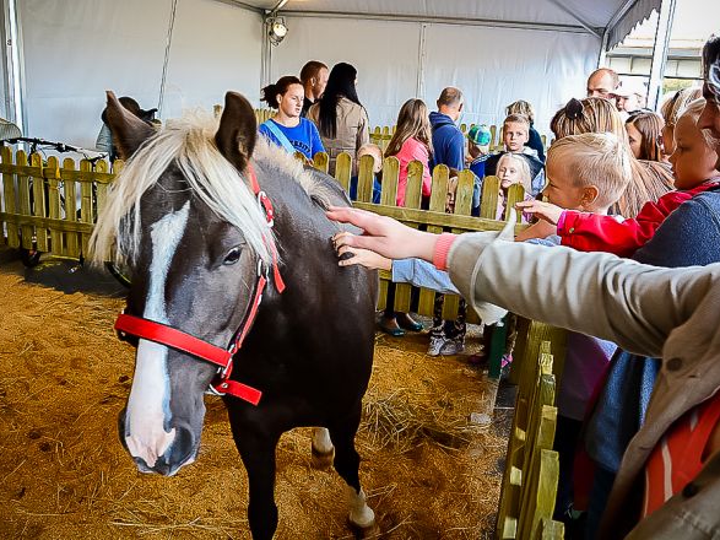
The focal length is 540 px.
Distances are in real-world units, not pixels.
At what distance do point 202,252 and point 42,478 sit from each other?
6.89 ft

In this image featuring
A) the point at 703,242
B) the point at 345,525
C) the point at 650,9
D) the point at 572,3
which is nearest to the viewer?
the point at 703,242

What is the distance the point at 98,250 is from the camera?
54.2 inches

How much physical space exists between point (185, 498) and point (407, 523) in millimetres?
1058

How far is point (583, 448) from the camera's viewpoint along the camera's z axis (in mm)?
1727

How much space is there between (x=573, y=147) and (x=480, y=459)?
1766 mm

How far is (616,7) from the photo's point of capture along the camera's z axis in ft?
32.3

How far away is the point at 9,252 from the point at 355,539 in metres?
5.28

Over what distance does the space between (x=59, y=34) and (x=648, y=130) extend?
24.1ft

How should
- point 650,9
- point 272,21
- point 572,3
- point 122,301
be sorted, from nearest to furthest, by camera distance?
1. point 122,301
2. point 650,9
3. point 572,3
4. point 272,21

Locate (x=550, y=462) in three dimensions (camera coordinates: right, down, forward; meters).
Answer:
(0.36, 0.36, 1.03)

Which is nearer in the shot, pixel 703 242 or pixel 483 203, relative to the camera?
pixel 703 242

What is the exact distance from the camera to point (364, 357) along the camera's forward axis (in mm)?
2083

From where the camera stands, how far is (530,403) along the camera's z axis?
5.62 ft

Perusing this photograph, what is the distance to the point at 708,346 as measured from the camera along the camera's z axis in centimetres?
89

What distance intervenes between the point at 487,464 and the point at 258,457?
1547 millimetres

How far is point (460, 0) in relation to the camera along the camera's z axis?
11094 mm

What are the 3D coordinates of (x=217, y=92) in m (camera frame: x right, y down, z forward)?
(-3.03, -3.77, 11.41)

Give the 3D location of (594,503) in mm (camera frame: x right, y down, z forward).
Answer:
(647, 646, 1504)

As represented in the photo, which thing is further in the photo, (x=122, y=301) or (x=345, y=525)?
(x=122, y=301)

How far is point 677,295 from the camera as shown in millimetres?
1042

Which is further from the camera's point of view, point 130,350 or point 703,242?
point 130,350

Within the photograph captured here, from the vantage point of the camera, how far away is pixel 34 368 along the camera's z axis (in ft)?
11.8
